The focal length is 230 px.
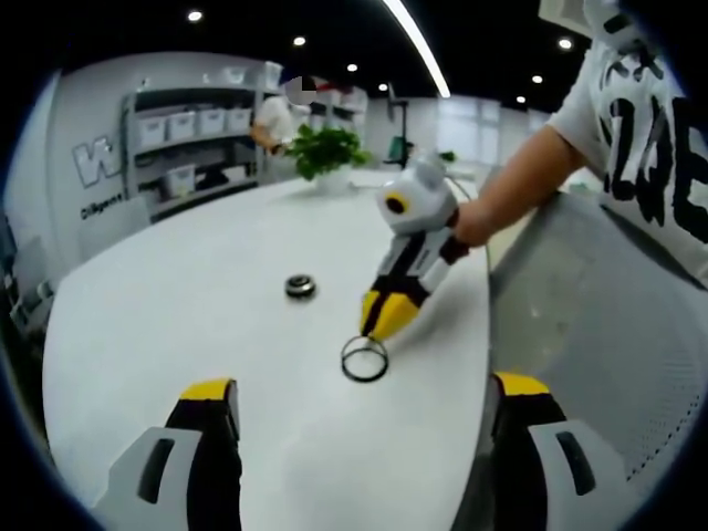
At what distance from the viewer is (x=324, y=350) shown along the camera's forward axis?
230 mm

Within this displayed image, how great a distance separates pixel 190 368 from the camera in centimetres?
18.6

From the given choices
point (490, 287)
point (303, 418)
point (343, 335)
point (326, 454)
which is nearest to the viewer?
point (326, 454)

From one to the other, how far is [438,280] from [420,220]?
65mm

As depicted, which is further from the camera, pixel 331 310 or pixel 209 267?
pixel 209 267

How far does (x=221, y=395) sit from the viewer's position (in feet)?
0.256

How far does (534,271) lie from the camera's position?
28.6 centimetres

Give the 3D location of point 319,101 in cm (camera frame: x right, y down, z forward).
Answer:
(-65.3, -266.6, 291.5)

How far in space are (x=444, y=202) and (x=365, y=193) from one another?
2.628ft

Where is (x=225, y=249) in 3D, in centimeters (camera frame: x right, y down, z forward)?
(-29.9, -5.1, 45.5)

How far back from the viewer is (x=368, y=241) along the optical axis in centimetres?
47.9

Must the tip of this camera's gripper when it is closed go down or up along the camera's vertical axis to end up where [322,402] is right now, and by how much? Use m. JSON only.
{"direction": "down", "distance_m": 0.052}

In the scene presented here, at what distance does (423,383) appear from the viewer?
194 millimetres

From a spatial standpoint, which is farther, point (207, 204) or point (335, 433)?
point (207, 204)

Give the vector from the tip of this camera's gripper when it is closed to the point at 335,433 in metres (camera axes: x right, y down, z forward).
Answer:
(-0.023, 0.067, 0.036)

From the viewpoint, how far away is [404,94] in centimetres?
432.8

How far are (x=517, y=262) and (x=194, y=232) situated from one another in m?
0.806

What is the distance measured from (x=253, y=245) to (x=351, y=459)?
0.451 meters

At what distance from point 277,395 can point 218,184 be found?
2568 millimetres

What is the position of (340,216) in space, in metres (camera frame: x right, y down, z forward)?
(-0.059, -0.159, 0.649)

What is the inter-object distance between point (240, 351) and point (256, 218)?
0.543 meters

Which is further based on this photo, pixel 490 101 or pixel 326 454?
pixel 490 101

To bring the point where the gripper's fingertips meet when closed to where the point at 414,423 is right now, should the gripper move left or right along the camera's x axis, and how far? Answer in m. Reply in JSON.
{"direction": "right", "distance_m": 0.040}

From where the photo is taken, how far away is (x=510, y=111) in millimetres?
3435

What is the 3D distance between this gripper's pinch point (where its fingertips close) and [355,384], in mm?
90

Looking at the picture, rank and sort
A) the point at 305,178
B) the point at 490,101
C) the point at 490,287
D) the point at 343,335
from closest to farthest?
the point at 343,335, the point at 490,287, the point at 305,178, the point at 490,101

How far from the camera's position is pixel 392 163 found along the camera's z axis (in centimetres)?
204.4
